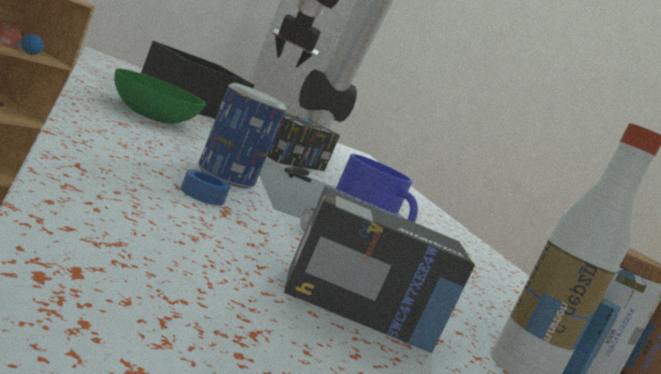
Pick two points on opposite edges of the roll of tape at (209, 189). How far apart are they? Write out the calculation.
Real size ~ 4.6 cm
Edges: (183, 179), (226, 196)
Size in pixels = sqrt((226 - 183)**2 + (196 - 179)**2) = 46 px
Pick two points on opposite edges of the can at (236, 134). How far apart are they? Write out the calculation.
Real size ~ 7.2 cm
Edges: (213, 125), (270, 148)
Size in pixels = sqrt((270 - 213)**2 + (148 - 125)**2) = 61 px
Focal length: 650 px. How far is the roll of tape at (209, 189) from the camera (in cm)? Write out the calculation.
Distance from the camera = focal length * real size / size in pixels = 650 * 4.6 / 46 = 65.0 cm
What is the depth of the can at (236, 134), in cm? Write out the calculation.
Distance from the camera = focal length * real size / size in pixels = 650 * 7.2 / 61 = 76.7 cm
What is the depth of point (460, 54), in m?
4.160
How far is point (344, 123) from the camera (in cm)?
457.8
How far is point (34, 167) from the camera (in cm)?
55.4
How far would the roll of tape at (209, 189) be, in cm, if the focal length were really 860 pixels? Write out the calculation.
Distance from the camera = focal length * real size / size in pixels = 860 * 4.6 / 46 = 86.0 cm
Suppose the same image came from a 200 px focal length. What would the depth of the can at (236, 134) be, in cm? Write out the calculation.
Distance from the camera = focal length * real size / size in pixels = 200 * 7.2 / 61 = 23.6 cm
